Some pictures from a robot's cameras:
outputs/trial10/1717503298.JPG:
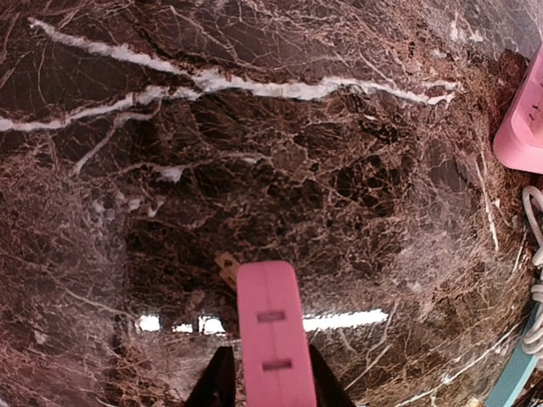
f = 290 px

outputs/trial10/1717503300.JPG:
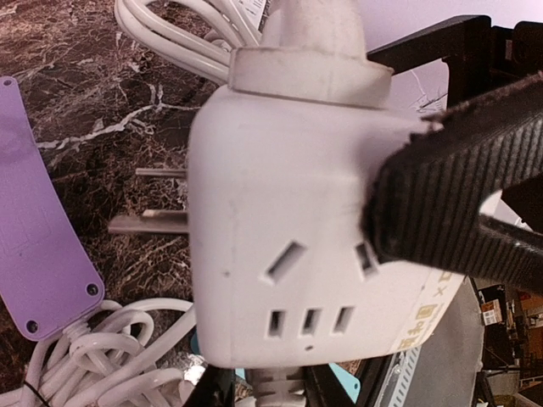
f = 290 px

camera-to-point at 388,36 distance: 18.5 inches
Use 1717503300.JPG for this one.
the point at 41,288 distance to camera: 4.1 inches
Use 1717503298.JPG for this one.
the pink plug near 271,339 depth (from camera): 2.6 inches
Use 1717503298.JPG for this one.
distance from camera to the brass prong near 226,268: 4.8 inches
